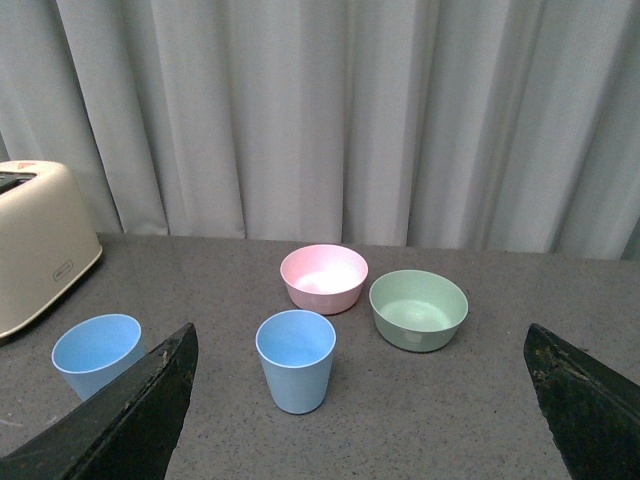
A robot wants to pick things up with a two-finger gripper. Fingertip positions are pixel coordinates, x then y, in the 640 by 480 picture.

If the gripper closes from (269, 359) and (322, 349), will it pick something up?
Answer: No

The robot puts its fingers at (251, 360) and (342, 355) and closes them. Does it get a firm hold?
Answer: Yes

